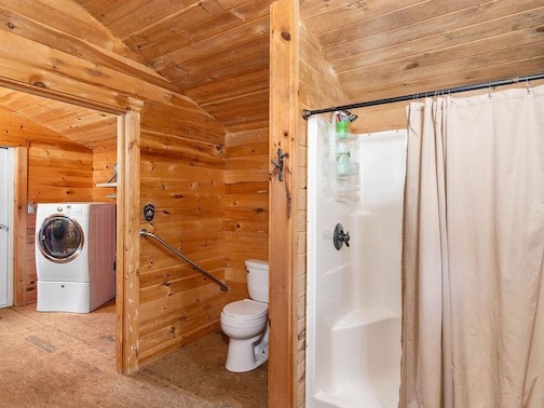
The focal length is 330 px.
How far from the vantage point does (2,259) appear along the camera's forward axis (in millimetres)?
3398

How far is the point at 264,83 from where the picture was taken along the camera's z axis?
235 centimetres

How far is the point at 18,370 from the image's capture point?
7.02 feet

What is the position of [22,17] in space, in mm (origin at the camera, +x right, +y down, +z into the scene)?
(-1307, -974, 1597)

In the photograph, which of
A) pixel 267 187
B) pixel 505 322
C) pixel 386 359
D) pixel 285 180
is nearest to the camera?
pixel 505 322

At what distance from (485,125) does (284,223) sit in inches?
36.7

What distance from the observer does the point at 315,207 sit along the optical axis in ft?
5.97

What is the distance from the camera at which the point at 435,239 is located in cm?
142

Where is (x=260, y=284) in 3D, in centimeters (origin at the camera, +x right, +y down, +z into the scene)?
(-10, 65, 263)

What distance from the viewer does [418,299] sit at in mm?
1456

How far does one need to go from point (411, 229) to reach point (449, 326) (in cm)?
42

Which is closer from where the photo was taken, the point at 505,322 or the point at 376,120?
the point at 505,322

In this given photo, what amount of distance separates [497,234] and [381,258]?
1.22 m

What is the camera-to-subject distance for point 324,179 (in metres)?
1.93

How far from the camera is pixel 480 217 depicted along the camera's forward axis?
1381 mm

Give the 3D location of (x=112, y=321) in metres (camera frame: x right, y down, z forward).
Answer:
(-1.60, 1.17, 3.14)

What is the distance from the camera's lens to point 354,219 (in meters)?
2.52

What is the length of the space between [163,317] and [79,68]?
181 centimetres

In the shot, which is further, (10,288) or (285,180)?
(10,288)

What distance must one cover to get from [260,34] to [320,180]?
3.07 ft

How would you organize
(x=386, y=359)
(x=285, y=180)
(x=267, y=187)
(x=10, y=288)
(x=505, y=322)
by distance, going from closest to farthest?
(x=505, y=322), (x=285, y=180), (x=386, y=359), (x=267, y=187), (x=10, y=288)

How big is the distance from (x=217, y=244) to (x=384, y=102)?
1.98 metres

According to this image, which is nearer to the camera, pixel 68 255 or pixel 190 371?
pixel 190 371
